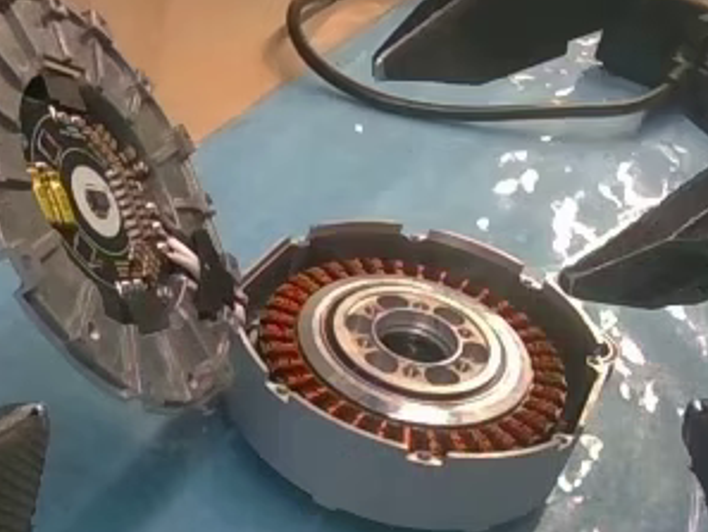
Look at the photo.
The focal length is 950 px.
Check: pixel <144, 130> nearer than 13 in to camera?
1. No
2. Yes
2
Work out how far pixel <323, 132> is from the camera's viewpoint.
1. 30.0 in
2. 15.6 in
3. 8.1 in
2
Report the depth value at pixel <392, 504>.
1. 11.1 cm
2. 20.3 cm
2
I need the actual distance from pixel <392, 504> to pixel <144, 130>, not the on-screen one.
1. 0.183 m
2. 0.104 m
2
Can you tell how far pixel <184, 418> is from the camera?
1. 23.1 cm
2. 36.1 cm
1
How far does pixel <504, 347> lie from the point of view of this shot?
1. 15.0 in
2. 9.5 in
2
